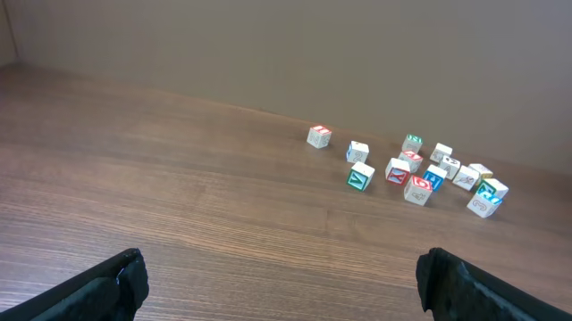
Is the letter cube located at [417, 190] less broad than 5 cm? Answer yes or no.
yes
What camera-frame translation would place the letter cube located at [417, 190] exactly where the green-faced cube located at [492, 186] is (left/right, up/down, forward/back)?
14.4 cm right; 0.2 cm up; 4.1 cm forward
